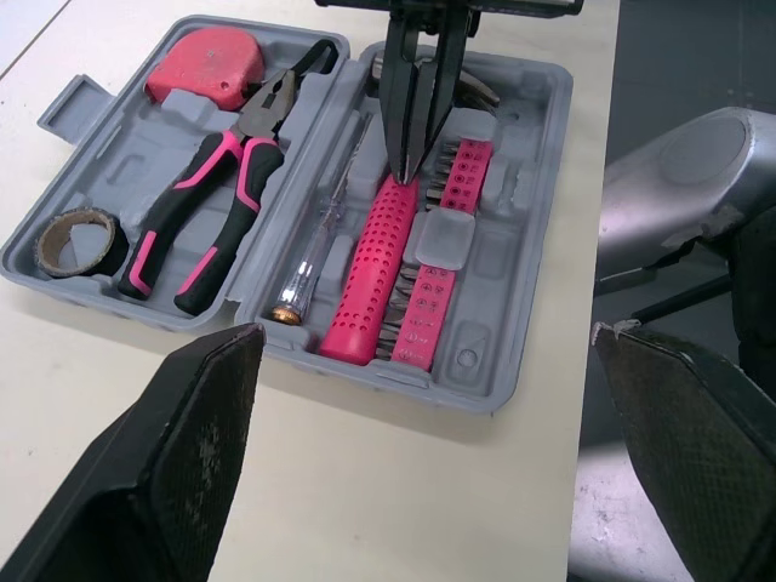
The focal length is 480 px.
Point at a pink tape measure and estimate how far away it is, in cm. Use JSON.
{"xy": [193, 74], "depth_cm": 27.3}
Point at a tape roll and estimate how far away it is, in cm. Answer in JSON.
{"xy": [79, 239], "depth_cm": 23.7}
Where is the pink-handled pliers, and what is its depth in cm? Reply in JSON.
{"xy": [252, 186], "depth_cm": 23.6}
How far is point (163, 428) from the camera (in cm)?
6.1
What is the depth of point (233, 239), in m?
0.224
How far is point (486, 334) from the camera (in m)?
0.205
